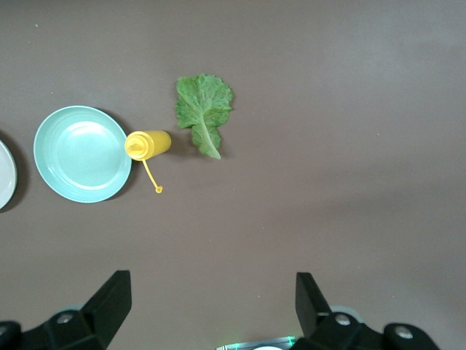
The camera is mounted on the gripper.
- Shift the hand to face the leaf: how much over and up or down? Reply in plain English.
- The offset is 1.9 inches to the left and 5.8 inches up.
- Where is the yellow squeeze bottle left-right relative to the gripper fingers, and how far? Reply in plain English.
- 5.1 inches to the left to line up with the yellow squeeze bottle.
- depth from camera for the leaf
Reply in plain English.
- Around 21.9 inches.
- Would you say the end effector should go up or down, in its camera view, to point directly at the yellow squeeze bottle? Reply in plain English.
- It has to go up to point at the yellow squeeze bottle.
- Question for the scene: gripper goes 6.6 inches ahead in its facing direction — is the yellow squeeze bottle still beyond it?
- yes
